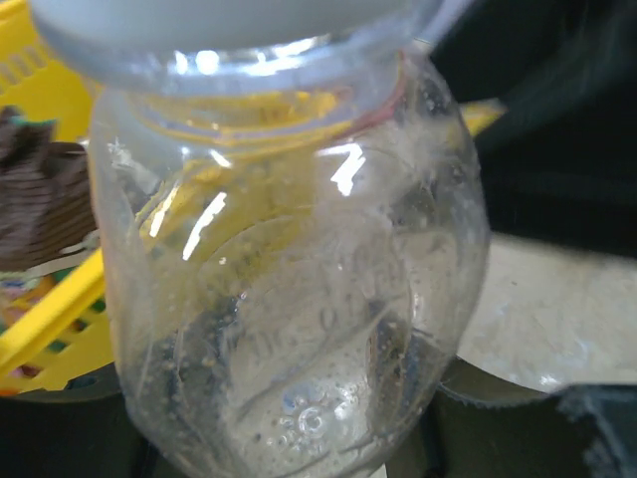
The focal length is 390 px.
Say whether the spot at <588, 405> is located less than 71mm from the camera that shot this.
yes
Tell me how far it is between the spot at <506, 364> and the spot at <483, 73>.
roughly 315mm
Where along the depth axis is the spot at <584, 197>, counting from the camera?
roughly 112mm
Which is closer: the spot at <506, 364>, the spot at <483, 73>?
the spot at <483, 73>
Does the spot at <589, 85> appear closer to the camera than the spot at <74, 395> in this picture?
no
